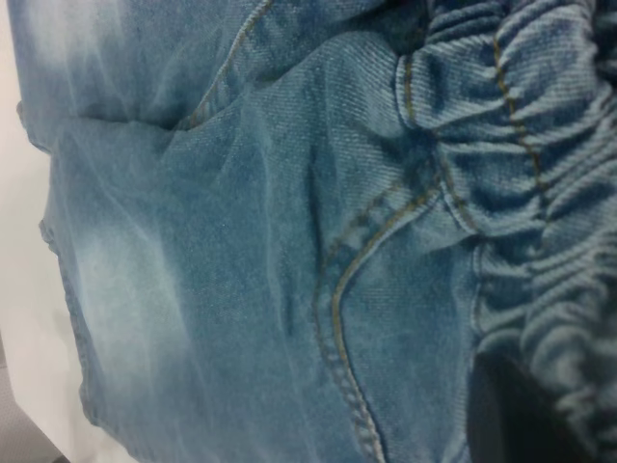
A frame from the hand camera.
From the surface at (30, 68), how far is the surface at (95, 285)? -> about 174 mm
I'm trying to figure out if the surface at (129, 16) or the surface at (95, 285) is closer to the camera. Which? -> the surface at (129, 16)
More than 150 mm between the camera and the surface at (170, 97)? Return a boolean. -> true
